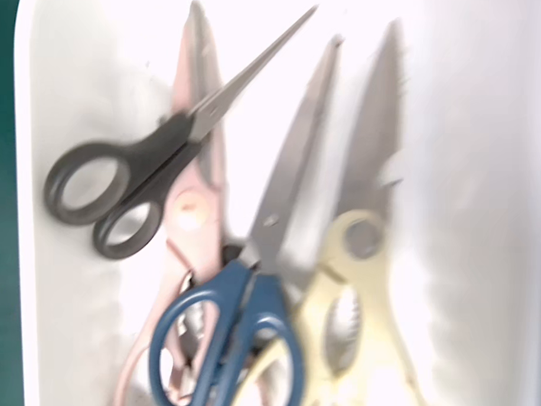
Input: is the surface at 96,309 closer than 20 cm to the camera
Answer yes or no.
Output: yes
Input: How far back from the lens is the surface at 244,395?
Output: 16.7 cm
Input: What's the depth to the surface at 443,152?
Output: 19.2 cm
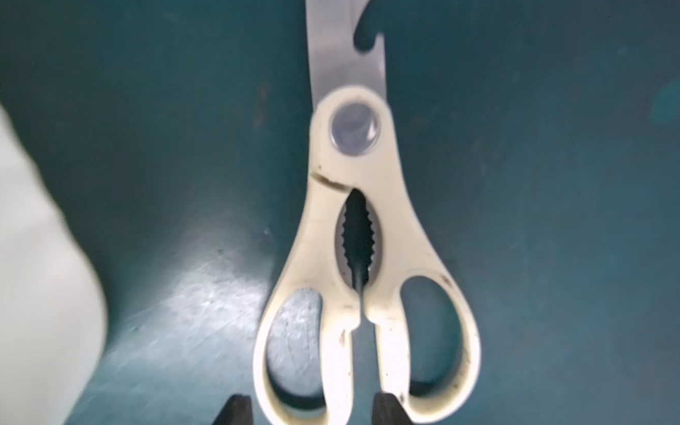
Input: is the surface at 576,127 closer than 20 cm to the camera
Answer yes or no.
Output: yes
Input: How far back from the lens is the surface at 384,422?
Output: 8.6 cm
Input: What's the depth to the surface at 326,74?
Output: 11.6 cm
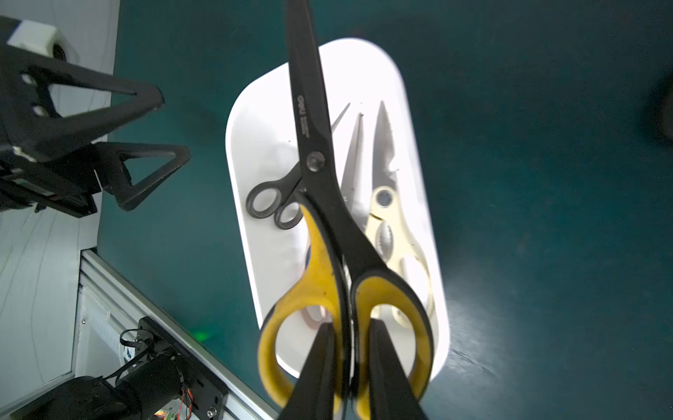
Input: is the surface at 138,239 closer than 29 cm to the camera
Answer yes or no.
Output: no
Input: How far back from the lens is the surface at 568,239?
Output: 18.1 cm
Input: What's the depth to the surface at 461,178?
Output: 20.5 cm
